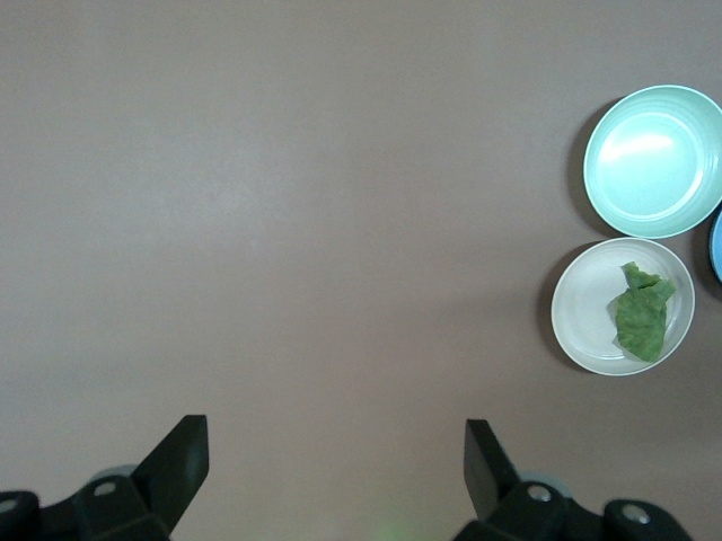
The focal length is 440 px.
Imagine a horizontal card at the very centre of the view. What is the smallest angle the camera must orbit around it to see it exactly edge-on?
82 deg.
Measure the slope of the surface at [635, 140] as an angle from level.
2 deg.
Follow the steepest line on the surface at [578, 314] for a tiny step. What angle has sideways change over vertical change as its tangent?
86 deg.
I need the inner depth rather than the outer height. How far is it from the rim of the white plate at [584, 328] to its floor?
0.022 meters.
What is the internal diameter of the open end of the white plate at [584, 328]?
0.186 meters.
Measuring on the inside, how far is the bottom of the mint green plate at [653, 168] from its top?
0.018 meters.
